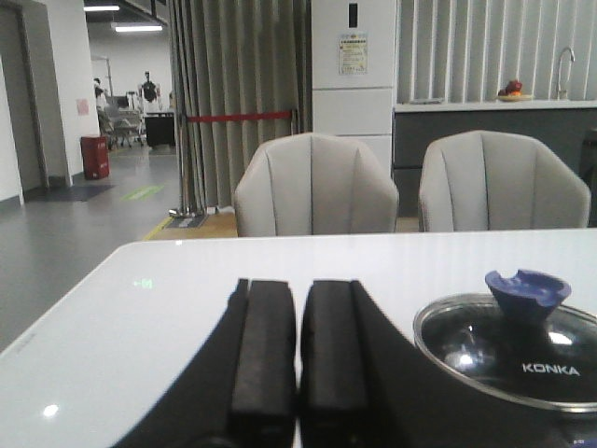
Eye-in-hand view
which is nearer, pixel (200, 290) or pixel (433, 151)
Format: JSON -> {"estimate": "pixel (200, 290)"}
Am I right that pixel (553, 299) is closer to the camera than pixel (239, 433), or not? Format: JSON -> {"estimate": false}
I'm trying to tell which is farther from the camera, pixel (145, 273) or pixel (282, 354). Format: JSON -> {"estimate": "pixel (145, 273)"}
If I'm looking through this camera, how far away is pixel (353, 217)? (in cm) No need to be exact. Format: JSON -> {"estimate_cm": 136}
Between pixel (239, 433) and pixel (145, 273), how far is it? (in cm) No need to be exact. Format: JSON -> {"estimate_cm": 74}
